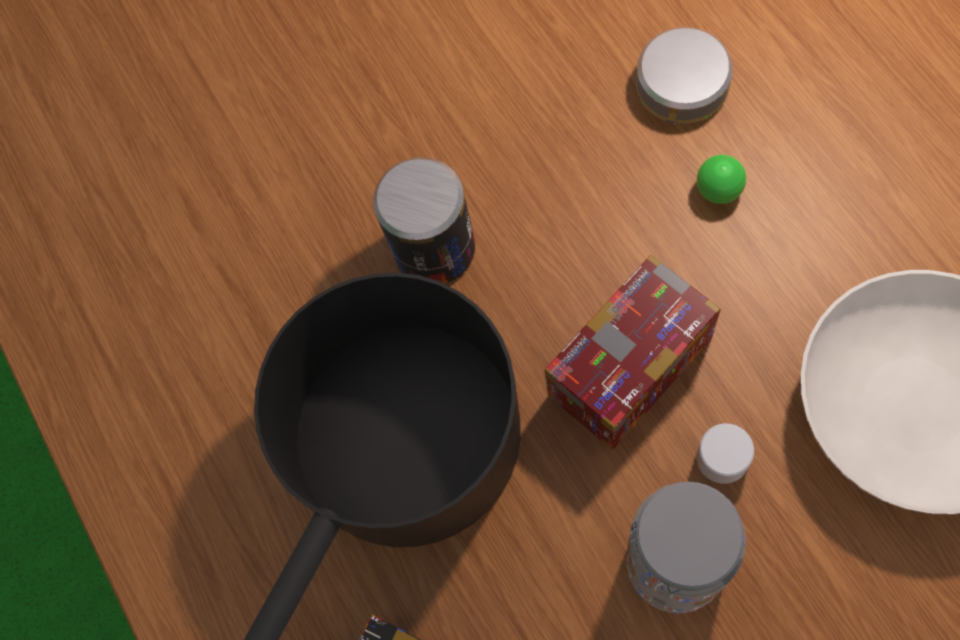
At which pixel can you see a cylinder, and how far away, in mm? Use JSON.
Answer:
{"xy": [725, 453], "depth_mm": 911}

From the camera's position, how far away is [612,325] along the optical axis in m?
0.910

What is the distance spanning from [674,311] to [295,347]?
0.305 metres

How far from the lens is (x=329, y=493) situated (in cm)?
95.9

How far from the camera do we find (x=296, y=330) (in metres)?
0.910

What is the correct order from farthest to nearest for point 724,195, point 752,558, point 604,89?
1. point 604,89
2. point 724,195
3. point 752,558

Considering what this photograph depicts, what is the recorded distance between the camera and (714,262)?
1001 mm

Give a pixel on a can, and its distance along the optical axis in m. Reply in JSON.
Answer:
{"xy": [425, 219], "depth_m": 0.919}

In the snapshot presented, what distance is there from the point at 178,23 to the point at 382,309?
40.0cm

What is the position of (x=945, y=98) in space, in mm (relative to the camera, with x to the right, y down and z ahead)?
(419, -199, 1033)

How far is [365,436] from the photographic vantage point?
0.973 metres

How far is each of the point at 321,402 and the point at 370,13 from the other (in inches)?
15.55

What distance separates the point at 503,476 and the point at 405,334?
16.5 cm

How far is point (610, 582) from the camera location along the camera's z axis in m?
0.917

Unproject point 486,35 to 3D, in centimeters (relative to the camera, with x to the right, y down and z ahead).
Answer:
(0.6, -27.3, 110.0)

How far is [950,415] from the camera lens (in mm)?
933

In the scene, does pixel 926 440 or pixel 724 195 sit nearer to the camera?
pixel 926 440

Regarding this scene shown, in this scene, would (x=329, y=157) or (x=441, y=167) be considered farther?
(x=329, y=157)

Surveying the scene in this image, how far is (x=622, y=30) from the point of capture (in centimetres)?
108.8
